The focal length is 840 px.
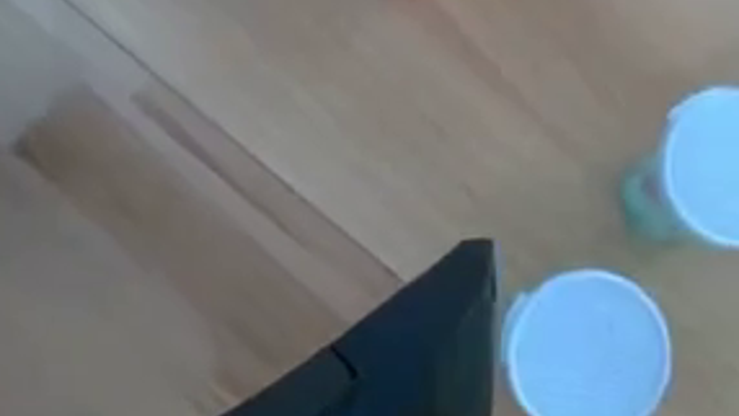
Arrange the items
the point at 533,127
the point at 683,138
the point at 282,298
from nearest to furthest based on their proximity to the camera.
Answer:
the point at 683,138
the point at 533,127
the point at 282,298

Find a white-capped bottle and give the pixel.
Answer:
(585, 357)

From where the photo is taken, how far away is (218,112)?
0.205m

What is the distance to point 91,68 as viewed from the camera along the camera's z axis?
0.367 meters

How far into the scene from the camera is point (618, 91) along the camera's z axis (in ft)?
0.632

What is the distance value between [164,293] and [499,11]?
0.208 meters

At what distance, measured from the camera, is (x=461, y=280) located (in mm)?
92

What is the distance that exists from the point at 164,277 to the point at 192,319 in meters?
0.020

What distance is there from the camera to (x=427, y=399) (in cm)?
7.1

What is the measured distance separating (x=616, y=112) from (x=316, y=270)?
0.181m

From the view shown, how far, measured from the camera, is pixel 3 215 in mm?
367

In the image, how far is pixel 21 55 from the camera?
37.1 centimetres

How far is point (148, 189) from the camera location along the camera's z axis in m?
0.361

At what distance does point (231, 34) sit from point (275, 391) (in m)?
0.148

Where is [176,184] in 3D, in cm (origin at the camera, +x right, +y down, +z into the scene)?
(-7.4, -1.0, 35.9)

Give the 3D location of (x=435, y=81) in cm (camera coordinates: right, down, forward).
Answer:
(1.6, -3.0, 19.9)

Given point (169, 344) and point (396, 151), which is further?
point (169, 344)

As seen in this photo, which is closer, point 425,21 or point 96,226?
point 425,21
